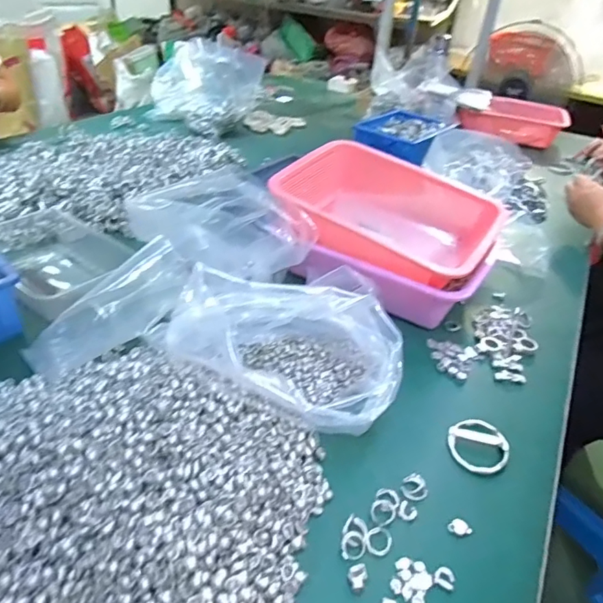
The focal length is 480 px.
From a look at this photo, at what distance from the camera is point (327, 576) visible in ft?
1.26

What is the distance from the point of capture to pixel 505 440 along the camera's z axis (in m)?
0.50

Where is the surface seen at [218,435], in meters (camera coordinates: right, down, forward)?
(-0.075, 0.122, 0.435)

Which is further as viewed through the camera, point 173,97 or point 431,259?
point 173,97

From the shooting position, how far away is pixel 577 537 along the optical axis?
103.9cm

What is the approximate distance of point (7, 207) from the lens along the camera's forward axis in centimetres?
74.0

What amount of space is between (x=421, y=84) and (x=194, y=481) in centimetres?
138.6

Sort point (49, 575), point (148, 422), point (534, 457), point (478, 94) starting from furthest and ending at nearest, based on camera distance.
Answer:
point (478, 94) > point (534, 457) > point (148, 422) > point (49, 575)

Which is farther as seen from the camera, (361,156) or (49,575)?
(361,156)

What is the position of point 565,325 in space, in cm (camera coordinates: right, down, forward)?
(38.3, 3.4, 69.5)

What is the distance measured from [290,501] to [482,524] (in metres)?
0.17

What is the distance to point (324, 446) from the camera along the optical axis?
48.3 centimetres

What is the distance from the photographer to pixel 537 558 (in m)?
0.41

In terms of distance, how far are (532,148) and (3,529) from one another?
1540mm

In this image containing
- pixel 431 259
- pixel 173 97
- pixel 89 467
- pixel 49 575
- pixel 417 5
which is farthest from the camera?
pixel 417 5

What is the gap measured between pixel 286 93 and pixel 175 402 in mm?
1419

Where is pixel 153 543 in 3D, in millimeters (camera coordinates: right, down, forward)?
(-111, 181, 360)

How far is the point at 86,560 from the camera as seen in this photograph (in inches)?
13.76

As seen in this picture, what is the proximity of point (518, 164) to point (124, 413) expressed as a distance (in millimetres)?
1103

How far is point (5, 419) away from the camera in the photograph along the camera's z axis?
16.09 inches

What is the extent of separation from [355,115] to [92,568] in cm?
147.9

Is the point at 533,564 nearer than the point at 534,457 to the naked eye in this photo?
Yes

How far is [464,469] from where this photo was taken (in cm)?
47.7
